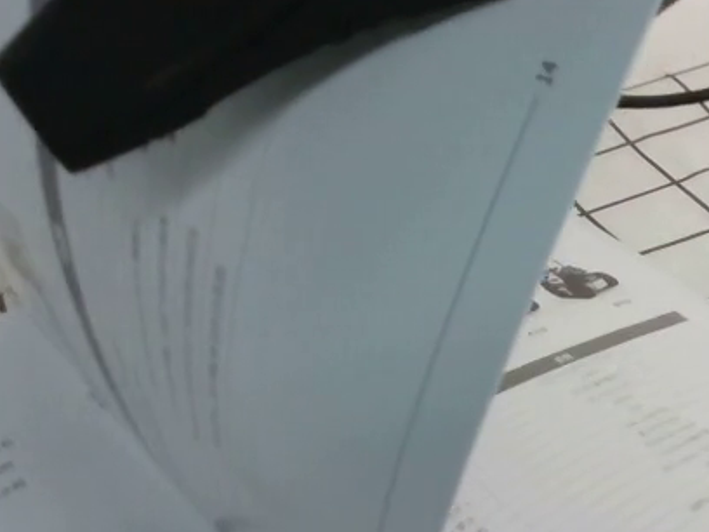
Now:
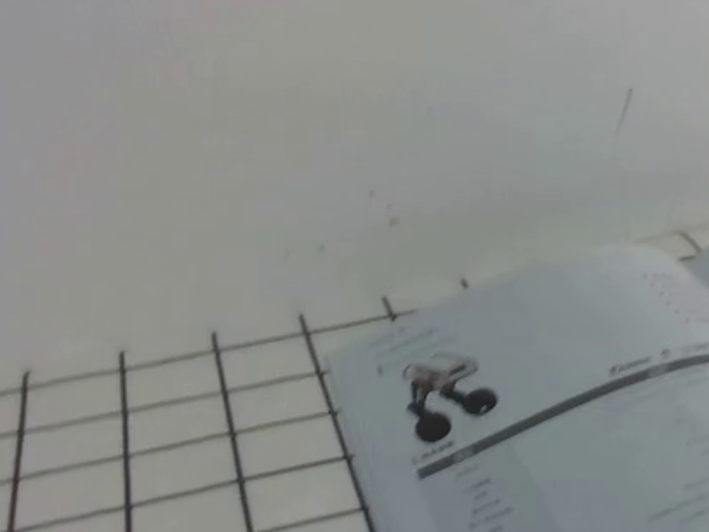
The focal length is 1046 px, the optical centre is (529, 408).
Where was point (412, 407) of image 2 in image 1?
out of view
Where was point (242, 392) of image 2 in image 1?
out of view
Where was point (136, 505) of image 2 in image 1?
out of view
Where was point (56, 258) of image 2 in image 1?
out of view
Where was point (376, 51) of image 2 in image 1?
out of view
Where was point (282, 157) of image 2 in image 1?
out of view
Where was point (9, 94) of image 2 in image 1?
out of view
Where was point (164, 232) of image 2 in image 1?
out of view
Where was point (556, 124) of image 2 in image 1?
out of view
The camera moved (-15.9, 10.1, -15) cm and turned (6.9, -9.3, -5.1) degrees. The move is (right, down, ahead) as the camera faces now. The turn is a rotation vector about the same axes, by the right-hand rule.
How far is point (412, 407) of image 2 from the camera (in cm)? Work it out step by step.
In image 1: out of view, so can't triangulate
Depth by eye ~ 47.7 cm
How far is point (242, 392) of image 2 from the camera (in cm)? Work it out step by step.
In image 1: out of view, so can't triangulate
Depth by eye ~ 51.1 cm
